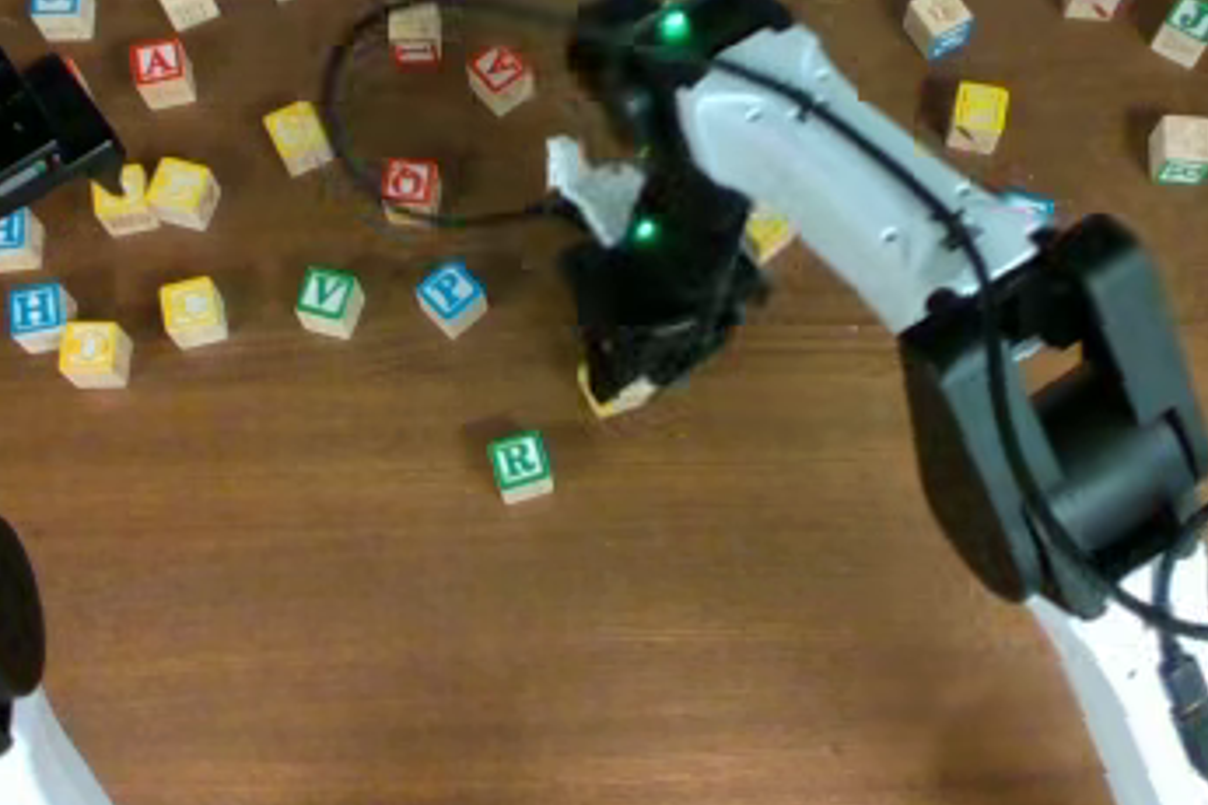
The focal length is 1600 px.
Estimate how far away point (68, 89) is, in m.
0.734
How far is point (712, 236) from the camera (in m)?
0.791
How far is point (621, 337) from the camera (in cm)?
80.4
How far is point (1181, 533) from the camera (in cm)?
59.4
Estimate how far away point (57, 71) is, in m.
0.746
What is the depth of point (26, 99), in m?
0.708
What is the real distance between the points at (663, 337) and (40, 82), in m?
0.325
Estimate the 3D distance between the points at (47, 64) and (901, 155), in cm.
40.4
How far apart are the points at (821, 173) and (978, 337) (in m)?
0.110
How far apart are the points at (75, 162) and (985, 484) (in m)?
0.421
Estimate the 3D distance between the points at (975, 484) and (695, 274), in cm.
26.5
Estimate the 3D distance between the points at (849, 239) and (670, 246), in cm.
18.6
